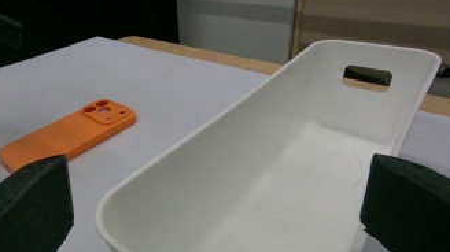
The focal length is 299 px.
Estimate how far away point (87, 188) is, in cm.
28.2
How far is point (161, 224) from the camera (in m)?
0.171
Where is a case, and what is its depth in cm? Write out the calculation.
Position in the image: (66, 136)
Edges: (5, 168), (128, 107)
Size in the image = sqrt((128 - 5)^2 + (168 - 107)^2) = 137 px
Real size: about 15.2 cm
Distance = focal length * real size / size in the image = 299 * 15.2 / 137 = 33.2 cm
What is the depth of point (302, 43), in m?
1.443
